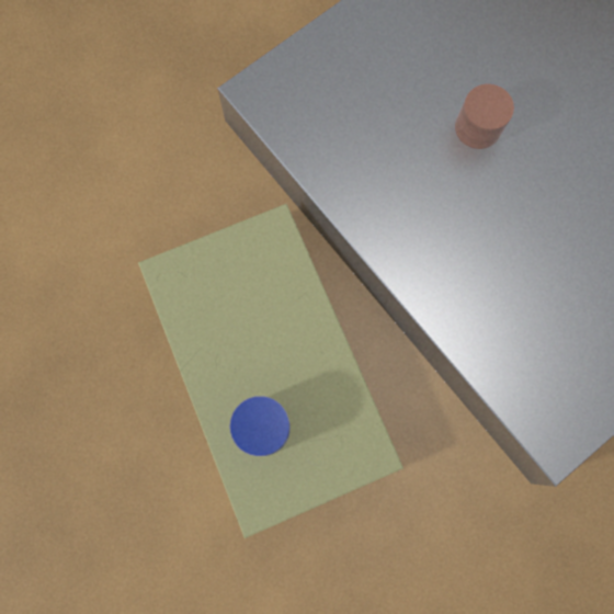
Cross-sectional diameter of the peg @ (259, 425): 0.8 inches
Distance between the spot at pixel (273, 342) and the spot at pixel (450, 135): 4.4 inches
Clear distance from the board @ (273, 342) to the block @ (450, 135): 0.3 inches
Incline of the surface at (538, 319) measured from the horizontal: 0 degrees
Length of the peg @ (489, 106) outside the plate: 0.7 inches
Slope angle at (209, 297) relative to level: 0 degrees
